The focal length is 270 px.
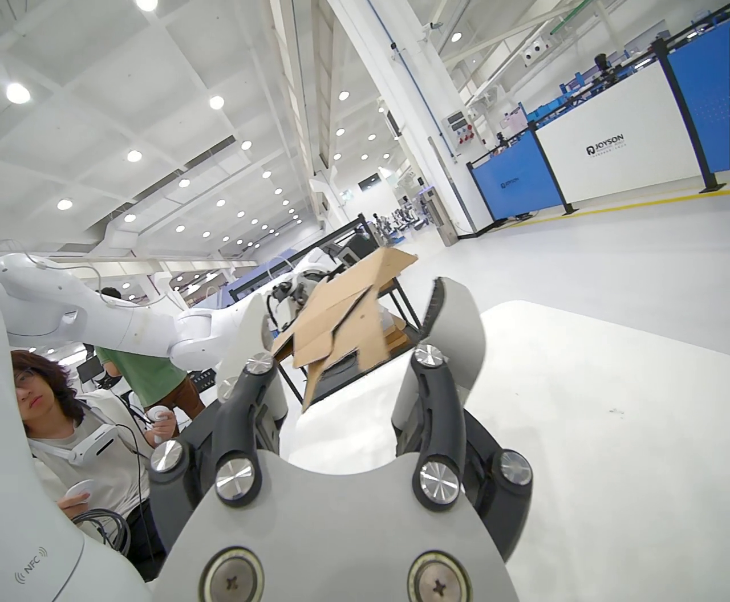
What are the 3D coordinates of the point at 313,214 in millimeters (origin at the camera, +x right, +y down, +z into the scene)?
(-697, -1755, 5806)

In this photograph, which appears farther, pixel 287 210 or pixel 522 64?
pixel 287 210

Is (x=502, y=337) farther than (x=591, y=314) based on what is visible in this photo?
No

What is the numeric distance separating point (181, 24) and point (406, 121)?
2666mm

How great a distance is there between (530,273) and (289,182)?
197.63 inches

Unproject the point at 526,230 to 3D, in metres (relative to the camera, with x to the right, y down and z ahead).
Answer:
(2.321, -0.871, 3.359)

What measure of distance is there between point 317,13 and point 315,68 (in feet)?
2.442

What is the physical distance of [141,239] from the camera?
17.224ft

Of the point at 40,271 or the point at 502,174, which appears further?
the point at 502,174

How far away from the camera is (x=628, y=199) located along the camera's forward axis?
8.002ft

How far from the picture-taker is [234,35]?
289.8cm

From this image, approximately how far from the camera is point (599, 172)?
2.551 meters

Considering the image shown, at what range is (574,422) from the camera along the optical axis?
29.1cm

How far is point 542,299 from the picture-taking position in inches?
71.01

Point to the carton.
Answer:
[342,320]

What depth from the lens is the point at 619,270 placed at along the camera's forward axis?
1.593 meters

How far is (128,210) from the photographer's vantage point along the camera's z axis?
449.7 cm

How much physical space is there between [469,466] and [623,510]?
269mm
